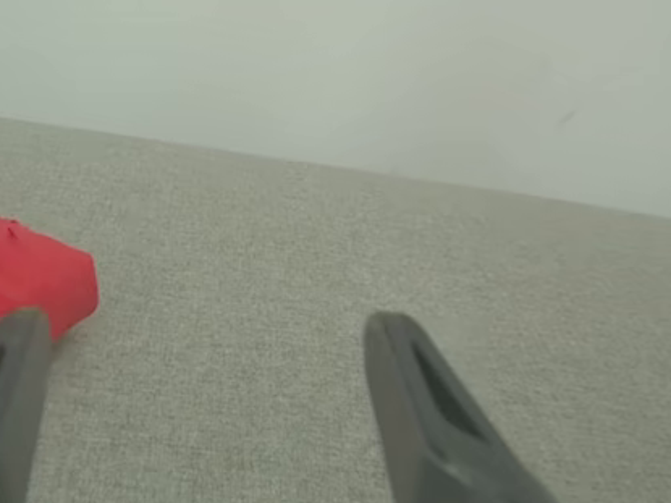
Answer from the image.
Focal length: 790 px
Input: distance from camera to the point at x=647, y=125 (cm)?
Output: About 67.5 centimeters
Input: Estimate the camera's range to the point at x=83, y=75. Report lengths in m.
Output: About 0.598 meters
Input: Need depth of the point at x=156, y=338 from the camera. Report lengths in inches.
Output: About 10.7 inches
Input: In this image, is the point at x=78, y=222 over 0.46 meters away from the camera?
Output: Nope
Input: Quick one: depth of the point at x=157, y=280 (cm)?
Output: About 30.4 centimeters
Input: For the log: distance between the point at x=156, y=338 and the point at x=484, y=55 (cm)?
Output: About 43.9 centimeters
